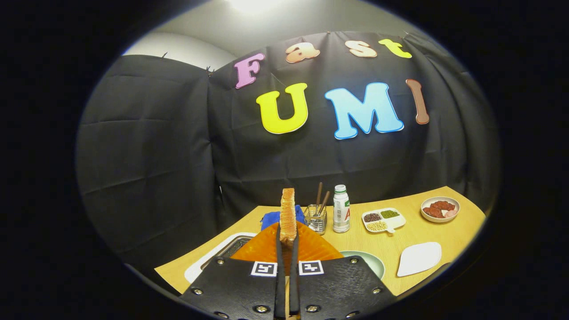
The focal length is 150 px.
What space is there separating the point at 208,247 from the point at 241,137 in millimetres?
720

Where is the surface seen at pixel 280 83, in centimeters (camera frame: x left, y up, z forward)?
(4.9, 55.8, 73.6)

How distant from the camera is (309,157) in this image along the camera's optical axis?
727mm

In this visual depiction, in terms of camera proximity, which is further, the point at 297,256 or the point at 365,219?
the point at 365,219

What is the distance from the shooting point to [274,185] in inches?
32.19

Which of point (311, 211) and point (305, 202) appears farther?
point (305, 202)

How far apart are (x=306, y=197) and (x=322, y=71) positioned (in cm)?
81.2

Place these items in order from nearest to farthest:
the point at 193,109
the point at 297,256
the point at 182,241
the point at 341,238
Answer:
the point at 297,256, the point at 341,238, the point at 182,241, the point at 193,109

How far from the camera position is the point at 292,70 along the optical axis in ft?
2.287

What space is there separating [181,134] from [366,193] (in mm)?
1148

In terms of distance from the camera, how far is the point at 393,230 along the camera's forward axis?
0.361m

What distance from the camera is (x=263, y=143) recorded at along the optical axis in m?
0.809

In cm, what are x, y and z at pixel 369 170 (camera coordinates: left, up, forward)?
(-39.2, -2.9, 63.1)

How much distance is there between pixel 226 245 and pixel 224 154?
0.794 meters

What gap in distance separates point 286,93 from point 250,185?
2.182 feet

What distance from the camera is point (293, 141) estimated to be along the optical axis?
749mm

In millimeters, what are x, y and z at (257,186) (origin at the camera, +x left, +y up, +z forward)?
(187, -147, 860)

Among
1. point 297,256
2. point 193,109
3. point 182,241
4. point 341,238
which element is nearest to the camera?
point 297,256

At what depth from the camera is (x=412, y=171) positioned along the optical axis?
0.554 meters

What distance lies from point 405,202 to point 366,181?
25.4 cm

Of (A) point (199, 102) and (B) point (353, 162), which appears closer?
(B) point (353, 162)

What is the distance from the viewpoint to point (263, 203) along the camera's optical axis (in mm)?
866

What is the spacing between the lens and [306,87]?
682mm
